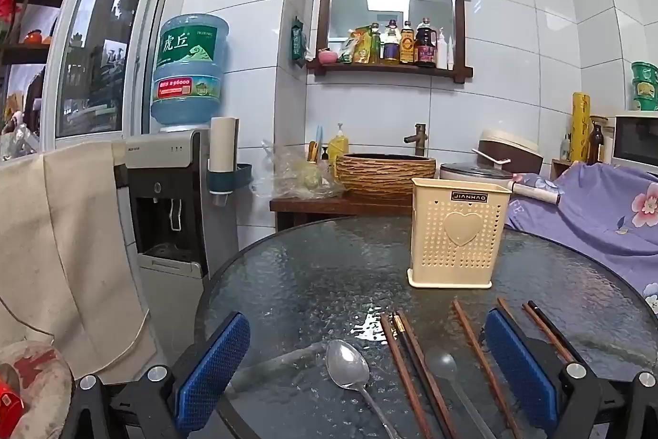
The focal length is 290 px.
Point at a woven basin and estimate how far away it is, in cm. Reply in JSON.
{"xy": [384, 173], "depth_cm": 95.8}
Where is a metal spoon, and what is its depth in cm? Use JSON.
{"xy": [365, 393], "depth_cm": 23.0}
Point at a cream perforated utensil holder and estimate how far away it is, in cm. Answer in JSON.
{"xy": [458, 235], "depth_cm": 40.3}
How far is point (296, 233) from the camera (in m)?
0.656
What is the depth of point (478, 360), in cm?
27.4
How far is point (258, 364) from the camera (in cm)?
25.9
